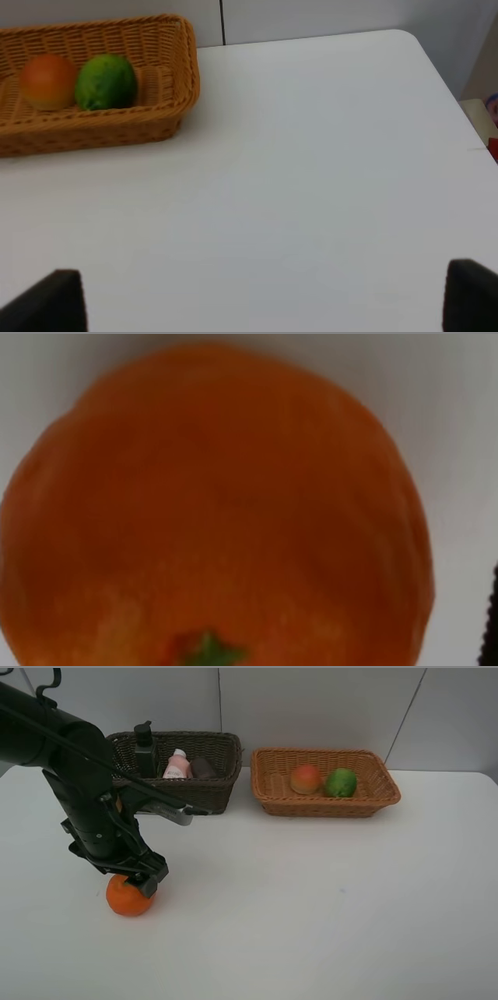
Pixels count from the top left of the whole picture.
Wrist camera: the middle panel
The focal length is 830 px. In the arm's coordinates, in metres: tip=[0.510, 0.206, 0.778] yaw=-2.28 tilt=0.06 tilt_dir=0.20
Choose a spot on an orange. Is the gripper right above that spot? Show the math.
Orange: at (213, 521)
Going straight down, the gripper lands at: (213, 592)
Gap right in the picture ≈ 0.000 m
Gap up in the picture ≈ 0.009 m
Picture right, in the arm's axes = (cos(yaw), sin(yaw)) = (cos(-2.28), sin(-2.28)) = (-0.651, -0.759)
Picture up, in the arm's axes = (-sin(yaw), cos(yaw)) = (0.759, -0.651)
Move = gap right × picture right + gap up × picture up = 0.000 × (-0.651, -0.759) + 0.009 × (0.759, -0.651) = (0.007, -0.006) m
New position = tip + move = (0.510, 0.206) + (0.007, -0.006) = (0.517, 0.200) m
Distance to move = √(0.007² + (-0.006)²) = 0.009 m
Lined up (within 0.02 m)? 0.009 < 0.02, so yes
